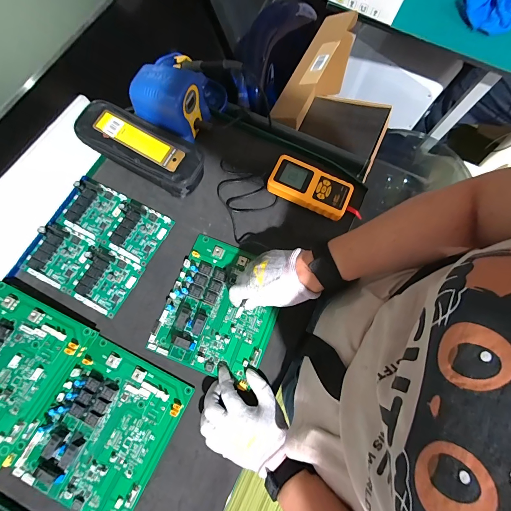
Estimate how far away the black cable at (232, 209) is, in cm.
54.2
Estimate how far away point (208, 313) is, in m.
0.455
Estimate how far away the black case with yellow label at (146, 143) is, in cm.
53.4
